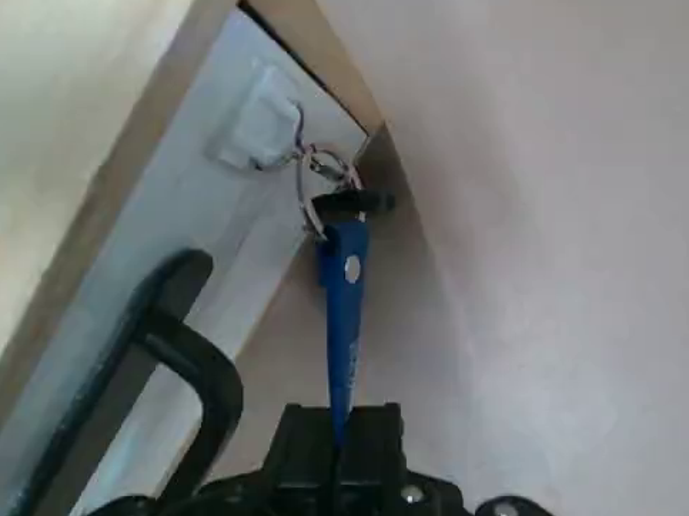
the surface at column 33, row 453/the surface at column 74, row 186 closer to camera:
surface at column 74, row 186
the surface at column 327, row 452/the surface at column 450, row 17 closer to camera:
surface at column 327, row 452
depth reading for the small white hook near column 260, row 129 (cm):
13.2
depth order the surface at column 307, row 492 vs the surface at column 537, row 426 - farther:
surface at column 537, row 426
